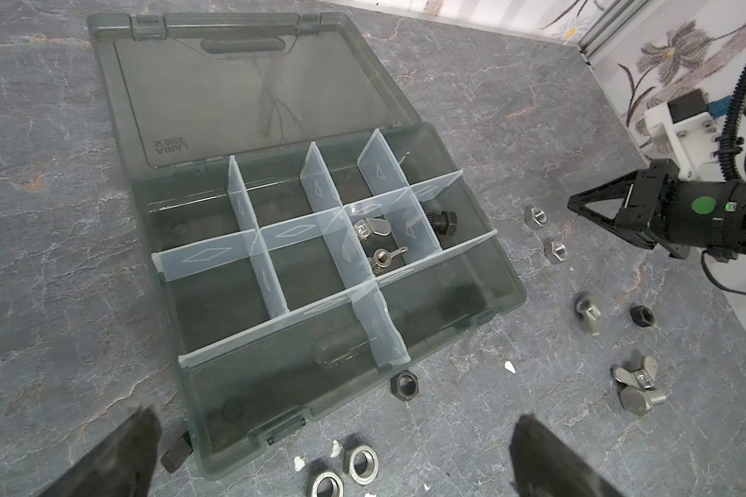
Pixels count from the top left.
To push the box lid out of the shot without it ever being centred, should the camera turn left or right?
right
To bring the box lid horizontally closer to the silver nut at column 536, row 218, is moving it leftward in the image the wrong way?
yes
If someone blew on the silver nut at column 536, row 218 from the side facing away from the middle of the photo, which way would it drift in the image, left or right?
left
